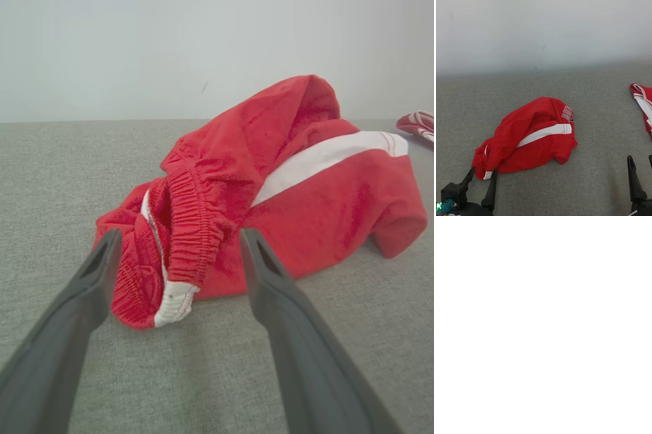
**I'd like the distance from the camera to the elastic waistband located at (189, 222).**
Roughly 0.143m.

**From where the camera is, is the point at (272, 220) the more distant one compared to the point at (119, 352)?**
yes

**Please verify whether the lens is less than 1m from the point at (93, 119).**
yes

**whats closer to the camera the point at (310, 97) or the point at (219, 260)**
Closer: the point at (219, 260)

